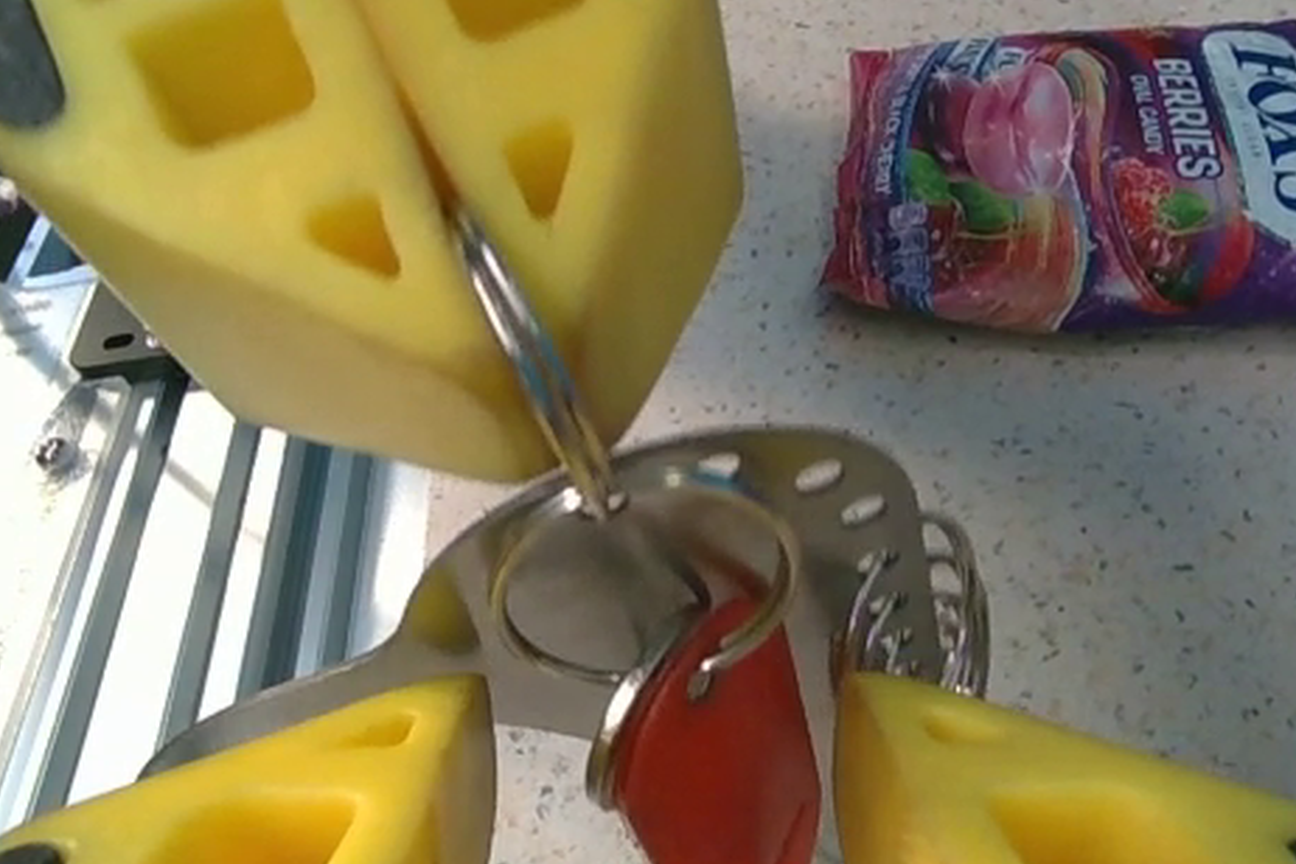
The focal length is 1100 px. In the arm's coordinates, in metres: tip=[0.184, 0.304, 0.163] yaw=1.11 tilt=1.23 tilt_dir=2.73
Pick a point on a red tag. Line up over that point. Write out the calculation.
Red tag: pixel (713, 775)
Where the gripper would land: (662, 730)
Gap right in the picture ≈ 0.004 m
Gap up in the picture ≈ 0.000 m
Picture right, in the arm's axes = (cos(yaw), sin(yaw)) = (cos(1.11), sin(1.11)) = (0.445, 0.896)
Picture up, in the arm's axes = (-sin(yaw), cos(yaw)) = (-0.896, 0.445)
Move = gap right × picture right + gap up × picture up = 0.004 × (0.445, 0.896) + 0.000 × (-0.896, 0.445) = (0.002, 0.004) m
Target = tip + move = (0.184, 0.304) + (0.002, 0.004) = (0.186, 0.308) m
Distance to move = √(0.002² + 0.004²) = 0.004 m
Already lined up (within 0.02 m)? 0.004 < 0.02, so yes
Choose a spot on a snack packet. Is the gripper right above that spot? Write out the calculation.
Snack packet: pixel (1151, 172)
Where the gripper would land: (662, 730)
Gap right in the picture ≈ 0.123 m
Gap up in the picture ≈ 0.200 m
Picture right, in the arm's axes = (cos(yaw), sin(yaw)) = (cos(1.11), sin(1.11)) = (0.445, 0.896)
Picture up, in the arm's axes = (-sin(yaw), cos(yaw)) = (-0.896, 0.445)
Move = gap right × picture right + gap up × picture up = 0.123 × (0.445, 0.896) + 0.200 × (-0.896, 0.445) = (-0.124, 0.199) m
Target = tip + move = (0.184, 0.304) + (-0.124, 0.199) = (0.060, 0.503) m
Distance to move = √((-0.124)² + 0.199²) = 0.234 m
Lined up (within 0.02 m)? 0.234 ≥ 0.02, so no
